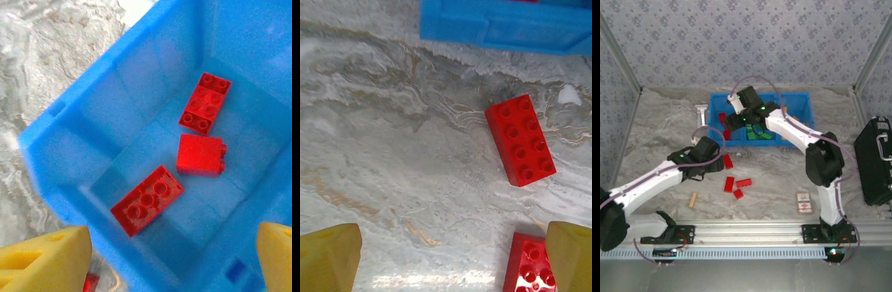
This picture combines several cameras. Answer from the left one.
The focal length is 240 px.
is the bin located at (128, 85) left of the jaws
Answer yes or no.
yes
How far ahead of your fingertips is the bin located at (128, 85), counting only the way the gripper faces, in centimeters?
Roughly 12.1 cm.
